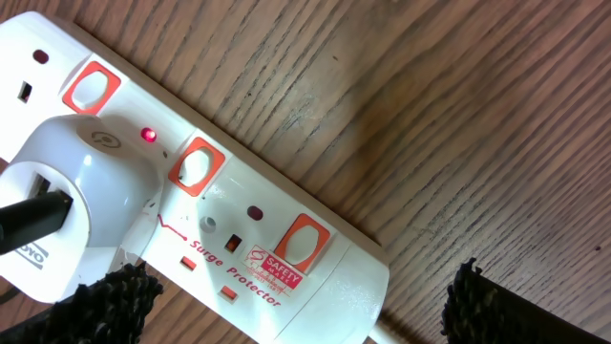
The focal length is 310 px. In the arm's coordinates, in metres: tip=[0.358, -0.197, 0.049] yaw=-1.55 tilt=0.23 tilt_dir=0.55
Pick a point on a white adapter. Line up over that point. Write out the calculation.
White adapter: pixel (74, 159)
Going straight down, the gripper lands at: (312, 235)
Offset right in the image ≈ -0.073 m
Offset up in the image ≈ 0.037 m
Image right, in the arm's axes = (cos(yaw), sin(yaw)) = (cos(-1.55), sin(-1.55)) = (0.021, -1.000)
Image up, in the arm's axes = (-sin(yaw), cos(yaw)) = (1.000, 0.021)
Move = offset right × image right + offset up × image up = -0.073 × (0.021, -1.000) + 0.037 × (1.000, 0.021) = (0.035, 0.074) m
Goal = tip + move = (0.358, -0.197) + (0.035, 0.074) = (0.393, -0.123) m
Distance to move = √(0.035² + 0.074²) = 0.082 m
Already lined up (within 0.02 m)? 0.082 ≥ 0.02, so no
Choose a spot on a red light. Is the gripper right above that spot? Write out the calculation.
Red light: pixel (149, 135)
Going straight down, the gripper lands at: (312, 235)
Offset right in the image ≈ -0.068 m
Offset up in the image ≈ 0.040 m
Image right, in the arm's axes = (cos(yaw), sin(yaw)) = (cos(-1.55), sin(-1.55)) = (0.021, -1.000)
Image up, in the arm's axes = (-sin(yaw), cos(yaw)) = (1.000, 0.021)
Move = offset right × image right + offset up × image up = -0.068 × (0.021, -1.000) + 0.040 × (1.000, 0.021) = (0.039, 0.069) m
Goal = tip + move = (0.358, -0.197) + (0.039, 0.069) = (0.397, -0.128) m
Distance to move = √(0.039² + 0.069²) = 0.079 m
Lined up (within 0.02 m)? 0.079 ≥ 0.02, so no
